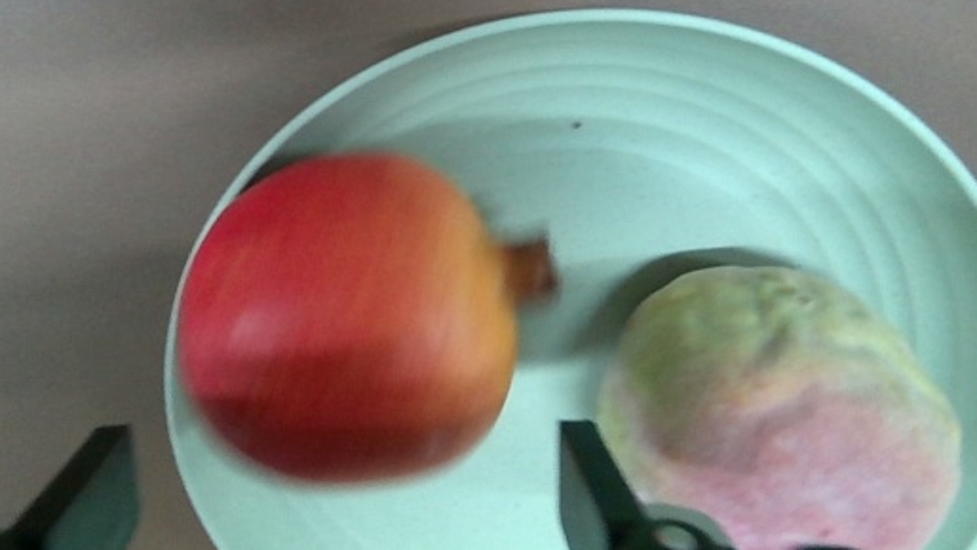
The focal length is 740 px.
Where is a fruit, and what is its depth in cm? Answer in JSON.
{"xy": [346, 324], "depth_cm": 16.2}
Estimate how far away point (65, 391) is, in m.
0.244
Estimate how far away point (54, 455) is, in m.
0.253
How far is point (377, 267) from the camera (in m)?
0.164
